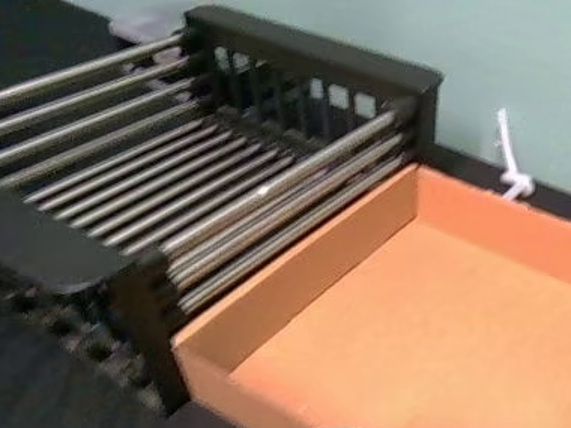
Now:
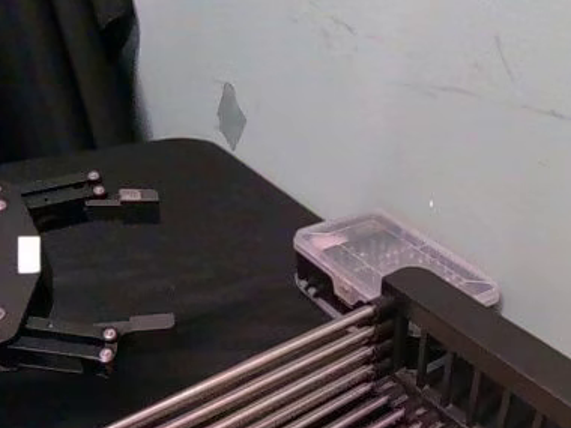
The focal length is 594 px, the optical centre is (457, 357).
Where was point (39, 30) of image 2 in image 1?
out of view
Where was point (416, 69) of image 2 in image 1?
out of view
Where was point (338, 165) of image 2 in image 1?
out of view
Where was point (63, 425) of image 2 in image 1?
out of view
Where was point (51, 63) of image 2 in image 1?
out of view
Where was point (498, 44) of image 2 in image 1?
out of view
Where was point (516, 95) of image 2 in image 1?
out of view
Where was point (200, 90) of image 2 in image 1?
out of view
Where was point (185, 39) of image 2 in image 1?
out of view
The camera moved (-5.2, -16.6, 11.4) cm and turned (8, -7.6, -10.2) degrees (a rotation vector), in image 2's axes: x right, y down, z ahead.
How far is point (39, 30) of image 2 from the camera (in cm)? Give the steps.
In image 1: out of view, so can't triangulate
Depth ≈ 73.1 cm
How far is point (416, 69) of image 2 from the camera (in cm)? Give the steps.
In image 1: out of view, so can't triangulate
Depth ≈ 43.8 cm
